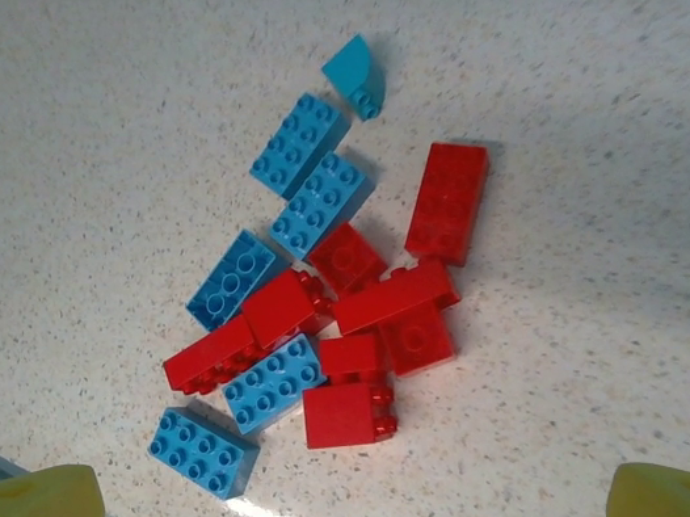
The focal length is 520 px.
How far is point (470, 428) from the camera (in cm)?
27.2
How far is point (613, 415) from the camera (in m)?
0.249
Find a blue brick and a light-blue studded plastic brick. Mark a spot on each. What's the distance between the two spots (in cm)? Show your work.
Blue brick: pixel (207, 454), depth ≈ 30.6 cm
Light-blue studded plastic brick: pixel (312, 130), depth ≈ 31.6 cm
Gap in the image plane ≈ 20.6 cm
Depth gap = 31.6 - 30.6 = 1.0 cm
Straight-line distance = √(gap in the image plane² + depth gap²) = √(20.6² + 1.0²) = 20.6 cm
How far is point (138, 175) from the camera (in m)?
0.392
